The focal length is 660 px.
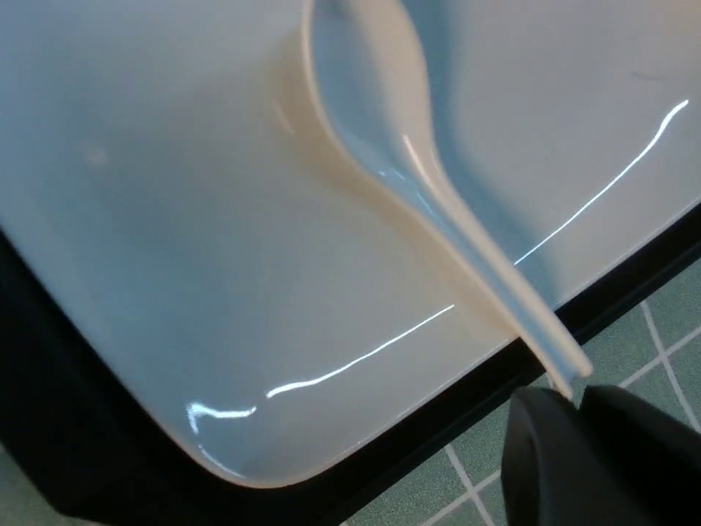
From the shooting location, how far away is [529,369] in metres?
0.241

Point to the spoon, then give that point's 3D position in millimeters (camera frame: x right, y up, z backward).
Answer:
(420,176), at (24, 29, -224)

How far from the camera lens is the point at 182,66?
0.638 ft

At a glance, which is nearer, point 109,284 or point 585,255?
point 109,284

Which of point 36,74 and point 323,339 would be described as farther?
point 323,339

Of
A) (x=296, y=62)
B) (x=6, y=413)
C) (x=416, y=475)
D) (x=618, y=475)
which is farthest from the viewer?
(x=416, y=475)

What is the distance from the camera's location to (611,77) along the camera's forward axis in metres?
0.243

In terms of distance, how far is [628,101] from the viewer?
24.6 centimetres

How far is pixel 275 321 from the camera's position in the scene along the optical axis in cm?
21.2

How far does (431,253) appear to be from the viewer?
22.8cm

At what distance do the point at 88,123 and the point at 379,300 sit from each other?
0.107 meters

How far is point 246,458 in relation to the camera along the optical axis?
0.201 meters

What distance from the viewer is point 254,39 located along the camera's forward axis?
20.1 centimetres

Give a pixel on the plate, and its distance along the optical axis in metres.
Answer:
(135, 220), 0.195 metres

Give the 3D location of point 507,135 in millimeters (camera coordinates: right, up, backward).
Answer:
(54, 44, -232)

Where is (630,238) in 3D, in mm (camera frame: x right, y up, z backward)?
(103, 9, -250)

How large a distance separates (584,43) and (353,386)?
0.144 meters

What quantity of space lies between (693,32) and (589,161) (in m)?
0.061

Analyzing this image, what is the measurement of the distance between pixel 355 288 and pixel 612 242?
99mm
